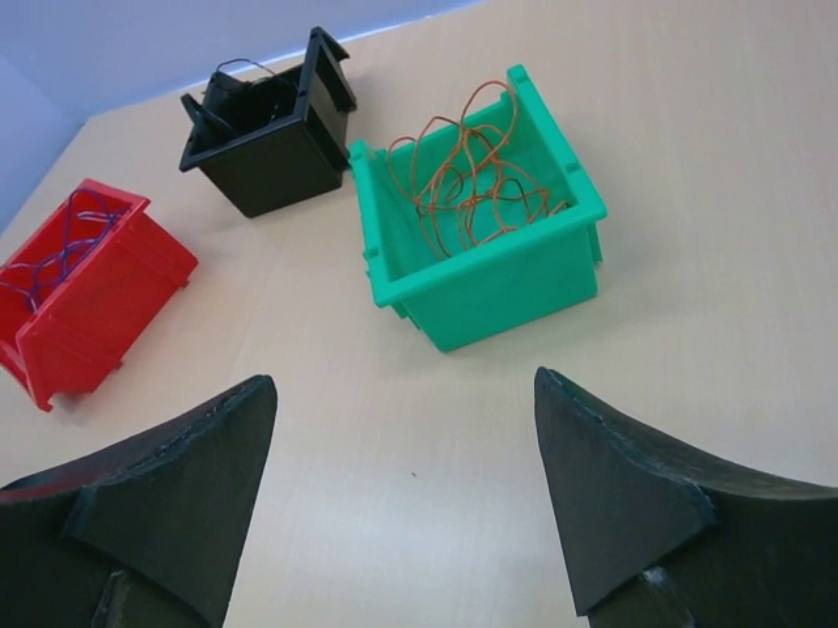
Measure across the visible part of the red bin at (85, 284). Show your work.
Physical span ≈ 17.8 cm
Edge pixels: (8, 370), (152, 219)
Span in pixels = √((152 - 8)² + (370 - 219)²) = 209 px
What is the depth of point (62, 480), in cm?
7.3
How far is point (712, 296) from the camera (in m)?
0.279
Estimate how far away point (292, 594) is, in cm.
27.8
